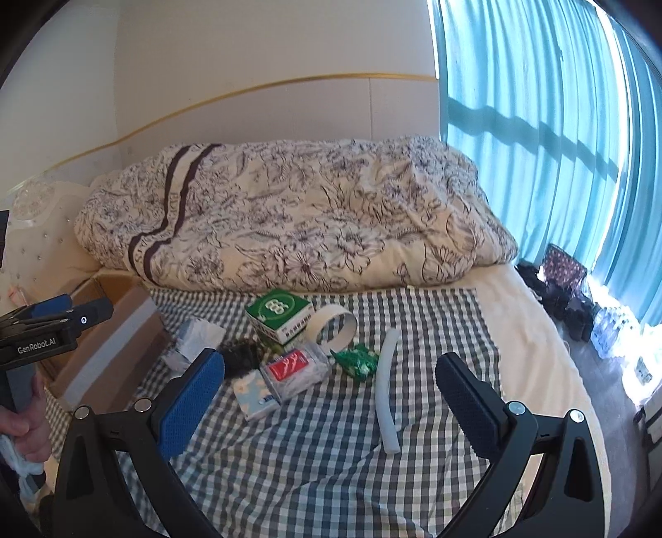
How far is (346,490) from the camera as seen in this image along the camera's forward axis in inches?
8.53

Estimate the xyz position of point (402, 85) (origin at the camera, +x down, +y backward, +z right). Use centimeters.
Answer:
(-88.7, -89.7, 33.2)

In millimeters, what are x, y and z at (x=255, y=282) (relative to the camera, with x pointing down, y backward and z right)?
(11, -538, -164)

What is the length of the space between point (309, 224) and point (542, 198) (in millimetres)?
1458

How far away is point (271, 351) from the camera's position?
413mm

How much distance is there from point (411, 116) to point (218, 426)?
1.299m

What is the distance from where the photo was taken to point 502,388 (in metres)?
0.281

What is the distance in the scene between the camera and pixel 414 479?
0.705ft

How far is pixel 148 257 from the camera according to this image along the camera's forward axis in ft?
1.920

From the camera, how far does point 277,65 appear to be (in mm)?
905

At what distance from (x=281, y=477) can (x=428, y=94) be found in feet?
4.525

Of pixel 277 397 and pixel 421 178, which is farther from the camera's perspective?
pixel 421 178

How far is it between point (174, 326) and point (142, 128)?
1535mm

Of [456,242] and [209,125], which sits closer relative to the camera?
[456,242]

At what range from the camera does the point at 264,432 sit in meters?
0.282

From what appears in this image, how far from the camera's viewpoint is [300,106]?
1.018 m

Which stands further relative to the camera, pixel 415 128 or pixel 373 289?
pixel 415 128

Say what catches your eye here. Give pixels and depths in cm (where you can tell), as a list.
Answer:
- checked cloth (331, 476): 23.1 cm
- clear container (296, 373)
- green box (279, 317): 37.3 cm
- blue tissue pack (255, 397): 31.9 cm
- tape roll (335, 327): 45.0 cm
- white foam tube (383, 393): 32.4 cm
